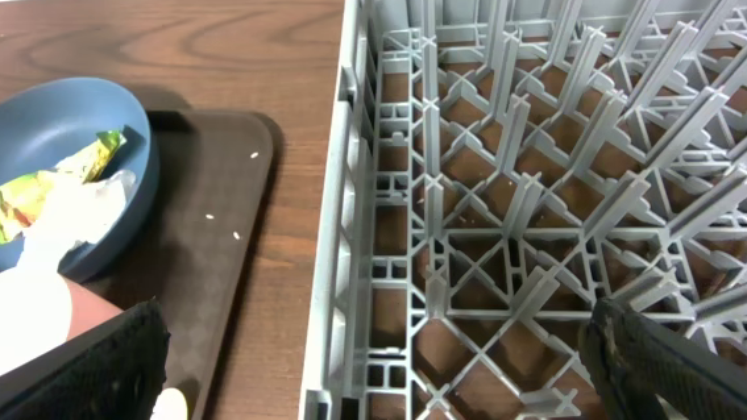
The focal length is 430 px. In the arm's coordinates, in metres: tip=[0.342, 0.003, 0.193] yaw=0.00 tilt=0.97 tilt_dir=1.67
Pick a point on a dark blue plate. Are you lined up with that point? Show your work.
Dark blue plate: pixel (46, 123)
Where the gripper would land if lowered straight down: (416, 399)
Offset right in the picture ≈ -0.326 m
Offset up in the picture ≈ 0.226 m
Picture right, in the arm's axes = (cos(yaw), sin(yaw)) = (cos(0.00), sin(0.00)) = (1.000, 0.000)
Picture up, in the arm's axes = (-sin(yaw), cos(yaw)) = (0.000, 1.000)
Move = offset right × picture right + offset up × picture up = -0.326 × (1.000, 0.000) + 0.226 × (0.000, 1.000) = (-0.326, 0.226) m
Goal = tip + move = (0.342, 0.003) + (-0.326, 0.226) = (0.016, 0.229) m
Distance to move = √((-0.326)² + 0.226²) = 0.397 m
Lined up (within 0.02 m)? 0.397 ≥ 0.02, so no
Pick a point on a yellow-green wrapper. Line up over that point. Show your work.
Yellow-green wrapper: pixel (11, 204)
Where the gripper would land if lowered straight down: (416, 399)
Offset right in the picture ≈ -0.319 m
Offset up in the picture ≈ 0.140 m
Picture right, in the arm's axes = (cos(yaw), sin(yaw)) = (cos(0.00), sin(0.00)) = (1.000, 0.000)
Picture up, in the arm's axes = (-sin(yaw), cos(yaw)) = (0.000, 1.000)
Move = offset right × picture right + offset up × picture up = -0.319 × (1.000, 0.000) + 0.140 × (0.000, 1.000) = (-0.319, 0.140) m
Goal = tip + move = (0.342, 0.003) + (-0.319, 0.140) = (0.023, 0.143) m
Distance to move = √((-0.319)² + 0.140²) = 0.348 m
Already lined up (within 0.02 m)? 0.348 ≥ 0.02, so no
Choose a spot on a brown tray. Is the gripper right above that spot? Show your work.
Brown tray: pixel (178, 267)
Where the gripper would land if lowered straight down: (416, 399)
Offset right in the picture ≈ -0.179 m
Offset up in the picture ≈ 0.092 m
Picture right, in the arm's axes = (cos(yaw), sin(yaw)) = (cos(0.00), sin(0.00)) = (1.000, 0.000)
Picture up, in the arm's axes = (-sin(yaw), cos(yaw)) = (0.000, 1.000)
Move = offset right × picture right + offset up × picture up = -0.179 × (1.000, 0.000) + 0.092 × (0.000, 1.000) = (-0.179, 0.092) m
Goal = tip + move = (0.342, 0.003) + (-0.179, 0.092) = (0.163, 0.095) m
Distance to move = √((-0.179)² + 0.092²) = 0.201 m
Lined up (within 0.02 m)? 0.201 ≥ 0.02, so no
